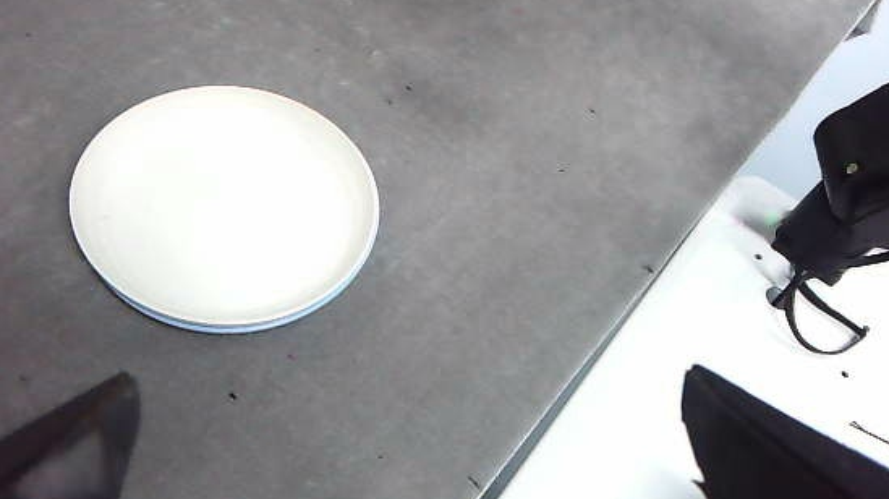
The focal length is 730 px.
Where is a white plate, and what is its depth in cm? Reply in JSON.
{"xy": [222, 203], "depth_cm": 52.9}
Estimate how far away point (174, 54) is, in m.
0.611
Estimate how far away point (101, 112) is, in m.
0.566
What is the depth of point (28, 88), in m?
0.566
